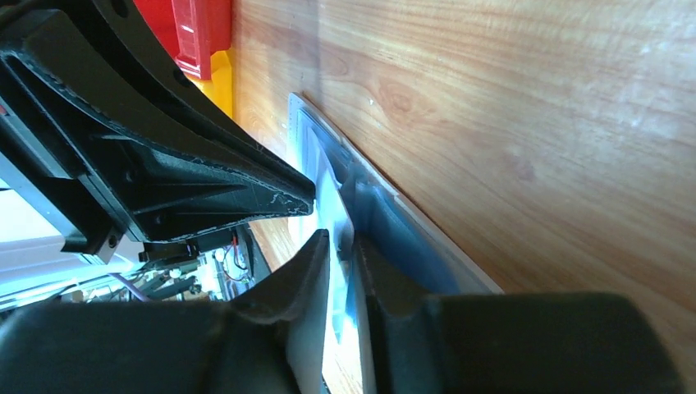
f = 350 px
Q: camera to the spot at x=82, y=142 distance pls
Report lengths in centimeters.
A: 12.2
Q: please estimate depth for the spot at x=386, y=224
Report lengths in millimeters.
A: 127
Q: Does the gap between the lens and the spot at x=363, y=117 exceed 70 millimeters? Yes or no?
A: yes
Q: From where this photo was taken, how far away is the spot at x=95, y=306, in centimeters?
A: 3.4
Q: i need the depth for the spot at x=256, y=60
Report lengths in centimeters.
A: 25.5
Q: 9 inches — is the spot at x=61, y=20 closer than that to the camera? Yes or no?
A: yes
